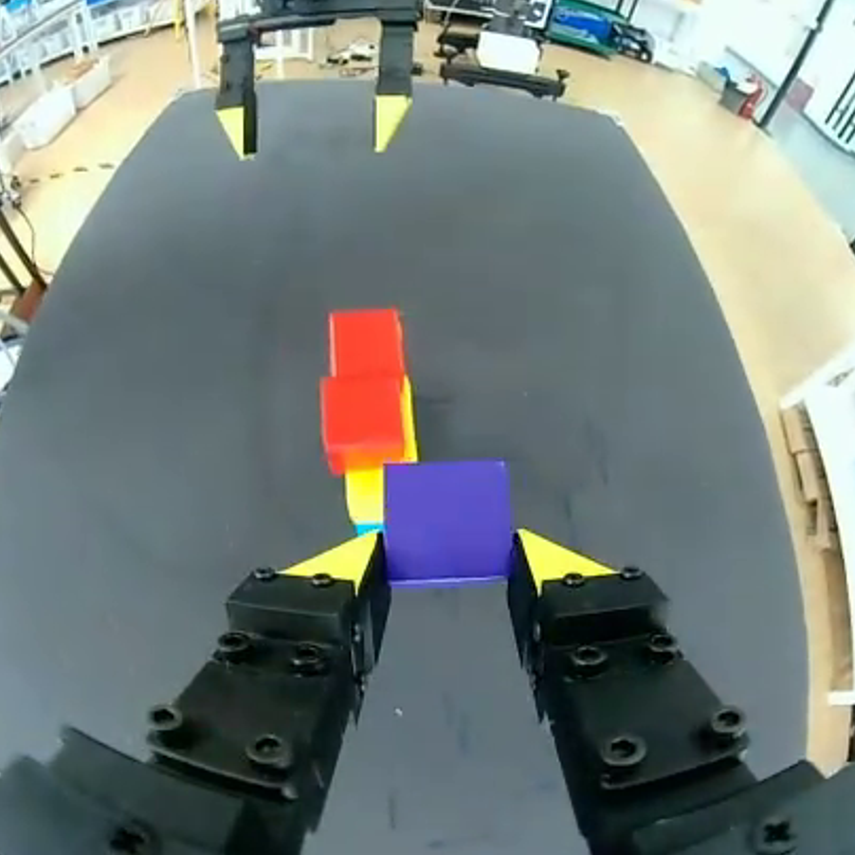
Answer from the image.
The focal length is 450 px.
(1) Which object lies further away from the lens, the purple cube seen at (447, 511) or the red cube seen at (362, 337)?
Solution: the red cube
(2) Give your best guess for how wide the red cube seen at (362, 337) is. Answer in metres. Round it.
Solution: ~0.03 metres
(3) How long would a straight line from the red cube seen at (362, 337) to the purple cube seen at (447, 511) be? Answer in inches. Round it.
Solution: ~4 inches
